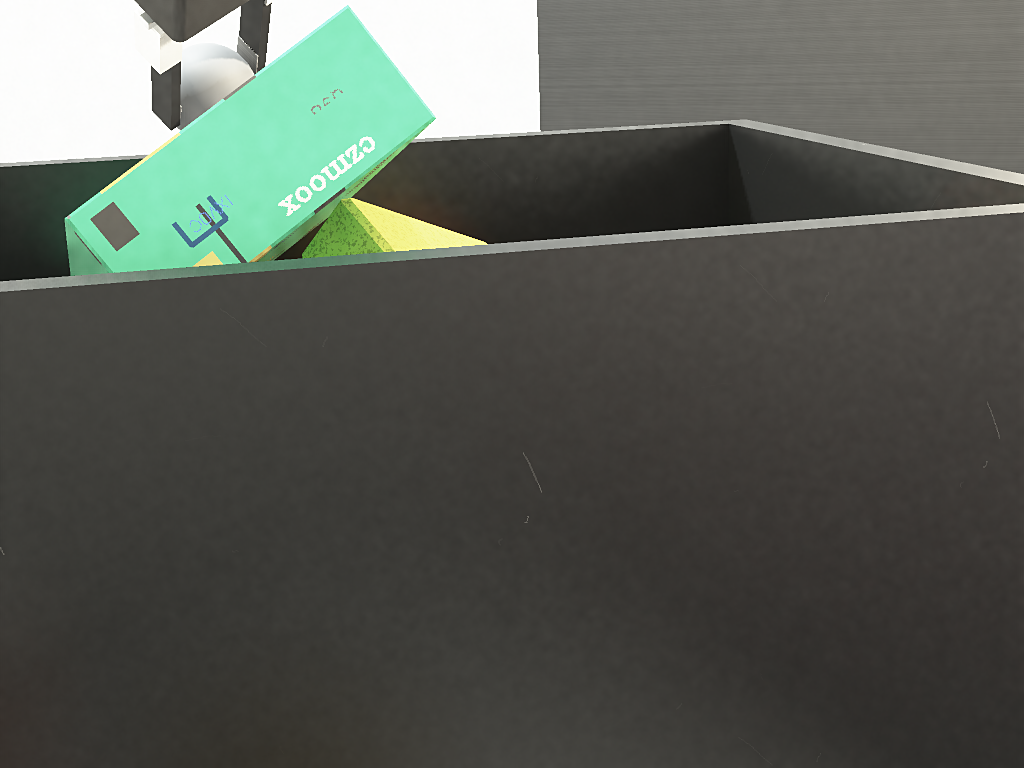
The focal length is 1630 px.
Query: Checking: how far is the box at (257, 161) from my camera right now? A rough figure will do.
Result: Approximately 16 in.
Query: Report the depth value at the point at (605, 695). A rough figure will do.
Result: That's 16 in.
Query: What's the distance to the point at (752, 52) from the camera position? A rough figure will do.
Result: It's 73 in away.
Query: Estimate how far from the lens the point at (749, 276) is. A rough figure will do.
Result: Around 15 in.
